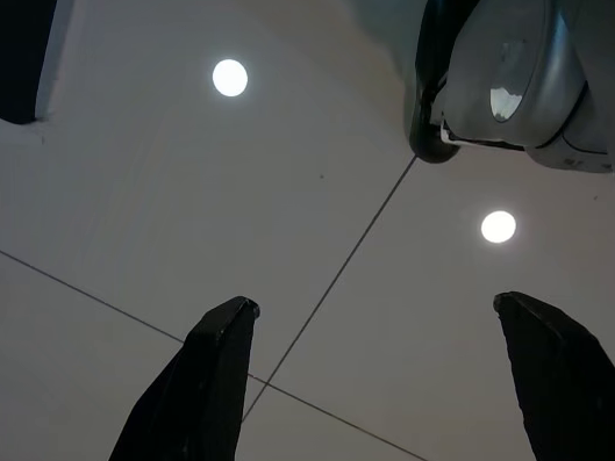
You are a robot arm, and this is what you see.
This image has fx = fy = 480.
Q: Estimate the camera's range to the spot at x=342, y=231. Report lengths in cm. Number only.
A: 59.6
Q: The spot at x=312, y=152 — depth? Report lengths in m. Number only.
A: 0.558
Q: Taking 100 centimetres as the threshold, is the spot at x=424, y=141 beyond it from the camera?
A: No
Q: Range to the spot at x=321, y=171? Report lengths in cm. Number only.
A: 56.7
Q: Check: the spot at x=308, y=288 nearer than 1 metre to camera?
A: Yes
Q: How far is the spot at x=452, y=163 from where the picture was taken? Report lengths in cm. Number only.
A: 54.9
